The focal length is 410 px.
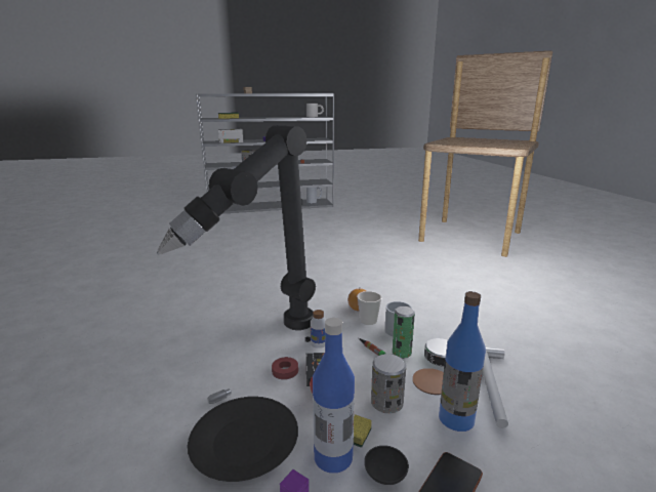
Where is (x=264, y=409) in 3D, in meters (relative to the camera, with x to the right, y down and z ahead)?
(-0.139, 0.361, 0.900)

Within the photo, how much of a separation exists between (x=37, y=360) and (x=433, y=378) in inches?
41.02

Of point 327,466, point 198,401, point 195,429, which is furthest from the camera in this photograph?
point 198,401

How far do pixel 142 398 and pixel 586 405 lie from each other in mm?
1022

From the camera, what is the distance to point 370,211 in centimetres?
248.9

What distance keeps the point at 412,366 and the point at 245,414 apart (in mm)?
439

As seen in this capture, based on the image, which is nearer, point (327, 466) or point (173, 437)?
point (327, 466)

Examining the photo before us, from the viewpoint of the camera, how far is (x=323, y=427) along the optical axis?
73.0cm

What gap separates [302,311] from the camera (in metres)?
1.23

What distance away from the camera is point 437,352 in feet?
3.48

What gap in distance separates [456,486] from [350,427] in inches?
8.39

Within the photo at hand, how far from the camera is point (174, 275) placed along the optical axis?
5.276 feet

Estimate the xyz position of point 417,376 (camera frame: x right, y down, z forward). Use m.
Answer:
(0.224, 0.326, 1.016)

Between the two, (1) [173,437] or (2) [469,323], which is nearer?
(2) [469,323]

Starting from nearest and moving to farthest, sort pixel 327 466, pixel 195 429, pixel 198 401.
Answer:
1. pixel 327 466
2. pixel 195 429
3. pixel 198 401

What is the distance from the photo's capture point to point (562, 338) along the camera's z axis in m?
1.18

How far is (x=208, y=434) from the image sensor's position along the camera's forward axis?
83.8 cm

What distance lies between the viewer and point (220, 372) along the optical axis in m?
1.04

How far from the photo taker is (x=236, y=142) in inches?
92.39

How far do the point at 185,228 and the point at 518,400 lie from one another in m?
0.84

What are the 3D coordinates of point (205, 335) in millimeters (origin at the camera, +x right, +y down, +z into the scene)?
(-361, 264, 1200)

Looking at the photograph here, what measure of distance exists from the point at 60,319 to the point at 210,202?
80.7 cm
